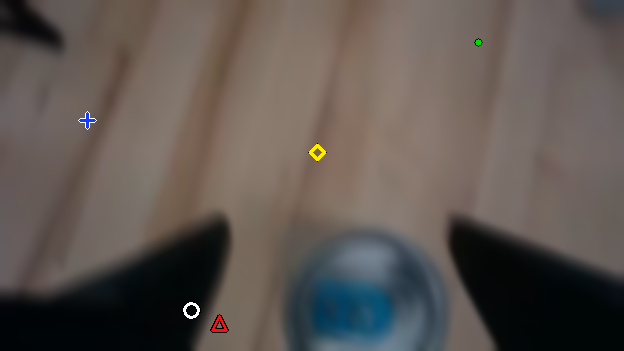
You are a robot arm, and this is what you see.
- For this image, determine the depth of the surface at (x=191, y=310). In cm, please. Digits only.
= 8.0
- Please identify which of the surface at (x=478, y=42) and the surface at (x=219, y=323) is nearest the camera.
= surface at (x=219, y=323)
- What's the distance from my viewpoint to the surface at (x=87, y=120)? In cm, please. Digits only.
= 21.4
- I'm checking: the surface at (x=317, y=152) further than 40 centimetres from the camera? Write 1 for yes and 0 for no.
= 0
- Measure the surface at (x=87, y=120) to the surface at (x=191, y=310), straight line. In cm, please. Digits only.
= 19.7
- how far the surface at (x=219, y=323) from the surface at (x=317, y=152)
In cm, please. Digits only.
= 13.8
